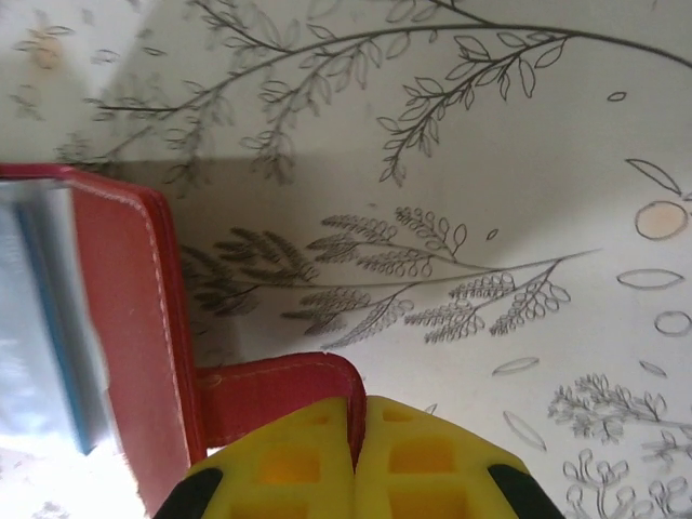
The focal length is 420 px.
the surface at (53,389) vs the surface at (467,194) farther ... the surface at (53,389)
viewer distance to the surface at (174,274) ... 10.1 centimetres
the surface at (551,301) camera distance ... 9.3 centimetres
the surface at (397,313) observed depth ... 10.5 centimetres
the surface at (434,69) observed depth ... 8.5 centimetres
the surface at (601,160) camera distance ... 8.2 centimetres
